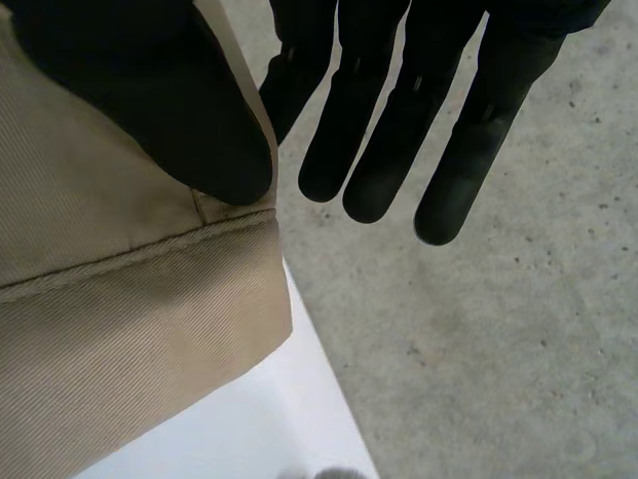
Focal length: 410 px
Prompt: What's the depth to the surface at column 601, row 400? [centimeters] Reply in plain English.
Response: The camera sees the surface at column 601, row 400 at a depth of 45.5 centimeters.

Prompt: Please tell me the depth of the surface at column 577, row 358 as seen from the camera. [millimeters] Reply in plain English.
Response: The surface at column 577, row 358 lies at roughly 460 millimeters from the camera.

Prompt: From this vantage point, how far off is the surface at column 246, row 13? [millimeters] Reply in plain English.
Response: The surface at column 246, row 13 appears at a camera distance of 563 millimeters.

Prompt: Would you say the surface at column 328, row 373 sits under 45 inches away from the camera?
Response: yes

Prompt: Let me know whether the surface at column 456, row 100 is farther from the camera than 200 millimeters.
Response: yes

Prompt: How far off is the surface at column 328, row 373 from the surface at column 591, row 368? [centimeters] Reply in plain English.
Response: The 3D distance between the surface at column 591, row 368 and the surface at column 328, row 373 comes to 30.0 centimeters.

